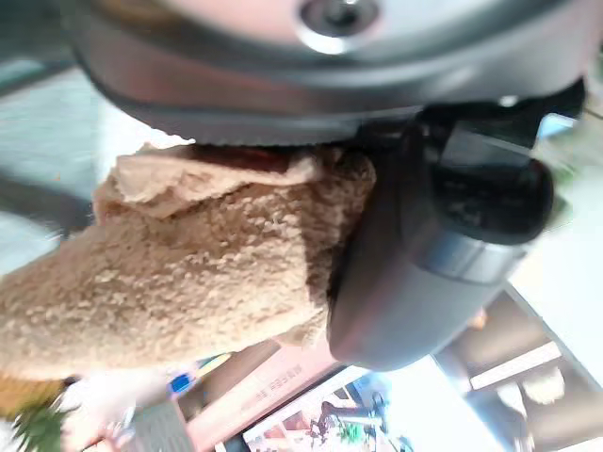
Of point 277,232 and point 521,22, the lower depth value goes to point 521,22.
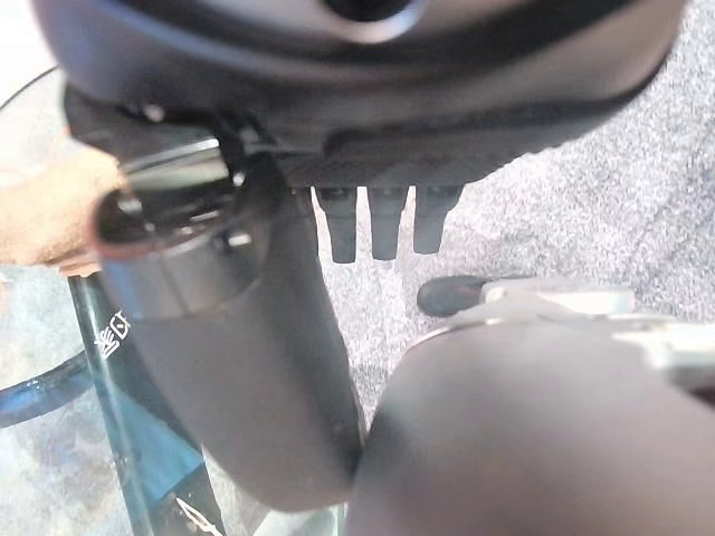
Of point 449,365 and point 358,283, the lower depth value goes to point 449,365.
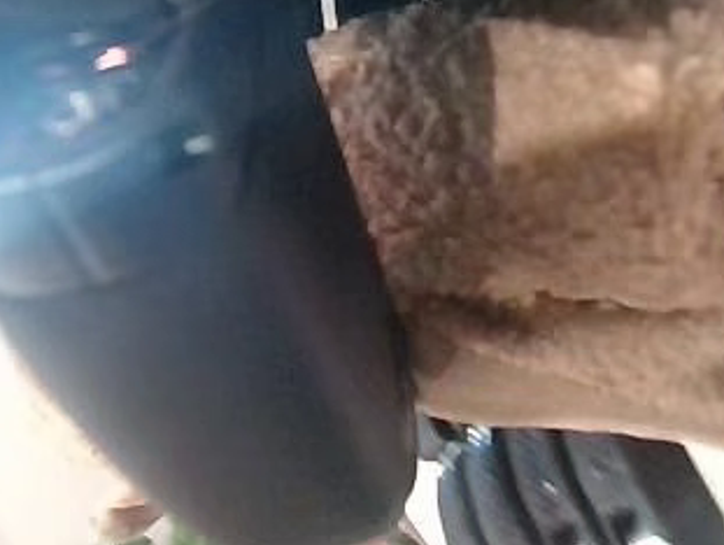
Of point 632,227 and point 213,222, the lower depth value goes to point 213,222.
